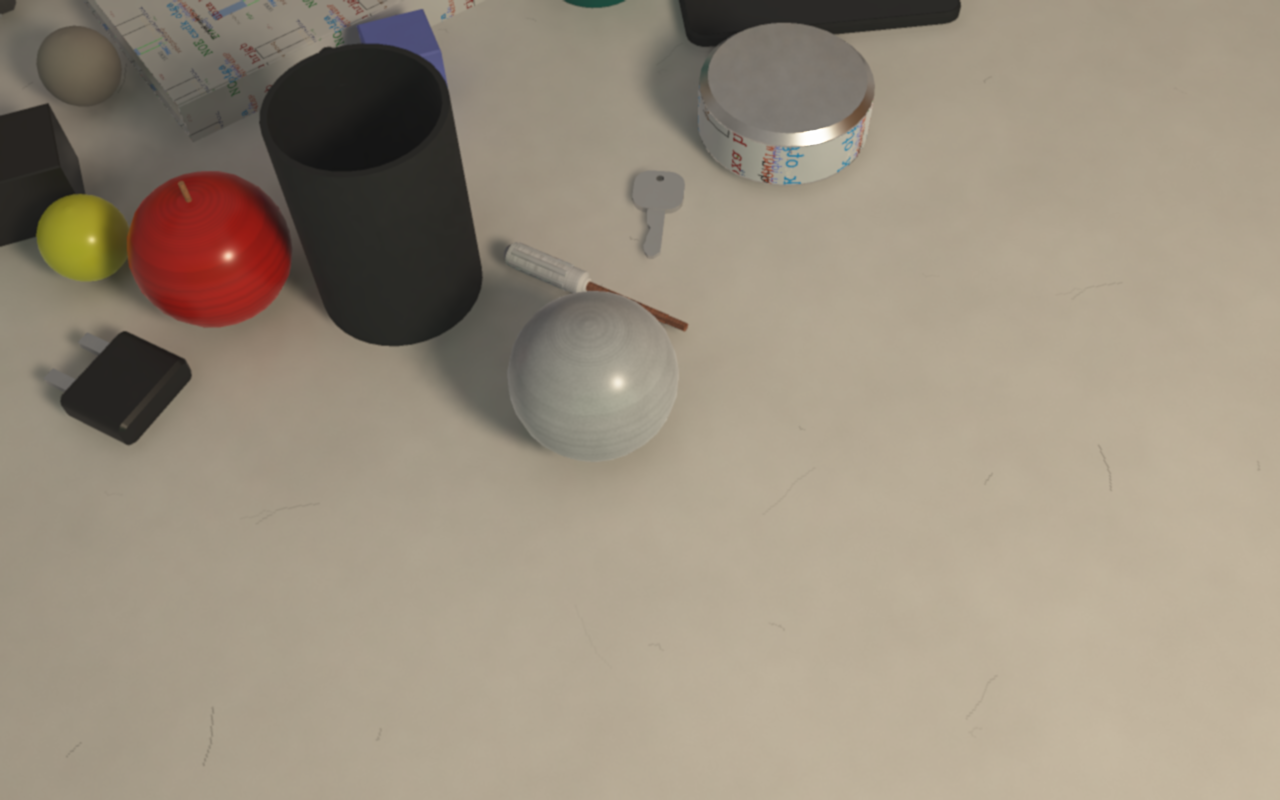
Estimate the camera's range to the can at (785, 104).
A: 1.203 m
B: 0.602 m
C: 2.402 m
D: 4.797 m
B
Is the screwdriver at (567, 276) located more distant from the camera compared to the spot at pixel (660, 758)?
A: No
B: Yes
B
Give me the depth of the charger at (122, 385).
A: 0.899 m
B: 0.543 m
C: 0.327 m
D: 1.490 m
B
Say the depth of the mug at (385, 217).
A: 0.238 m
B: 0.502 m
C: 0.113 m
B
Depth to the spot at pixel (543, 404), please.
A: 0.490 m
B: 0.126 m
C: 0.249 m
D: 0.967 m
A
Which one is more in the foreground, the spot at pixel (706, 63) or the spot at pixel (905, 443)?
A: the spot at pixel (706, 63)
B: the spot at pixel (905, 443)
B
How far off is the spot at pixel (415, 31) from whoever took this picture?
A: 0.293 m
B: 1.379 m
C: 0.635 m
C
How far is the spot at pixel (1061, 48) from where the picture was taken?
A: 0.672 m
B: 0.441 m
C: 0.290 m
A
